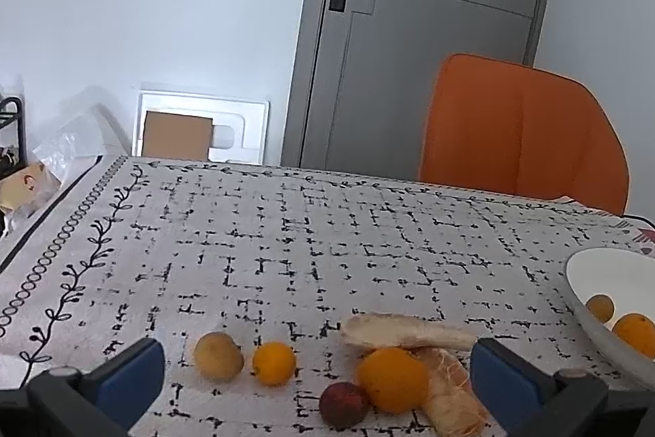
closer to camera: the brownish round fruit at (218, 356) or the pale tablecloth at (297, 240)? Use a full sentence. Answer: Looking at the brownish round fruit at (218, 356) and the pale tablecloth at (297, 240), what sits nearer the lens is the brownish round fruit.
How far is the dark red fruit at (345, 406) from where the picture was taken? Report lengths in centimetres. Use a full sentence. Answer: The depth of the dark red fruit at (345, 406) is 24.7 cm.
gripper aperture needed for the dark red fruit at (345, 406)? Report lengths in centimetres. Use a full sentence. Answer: The dark red fruit at (345, 406) is roughly 2.6 cm across.
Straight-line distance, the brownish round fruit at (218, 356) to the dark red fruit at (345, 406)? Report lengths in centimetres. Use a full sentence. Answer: The brownish round fruit at (218, 356) and the dark red fruit at (345, 406) sit about 7.3 cm from each other.
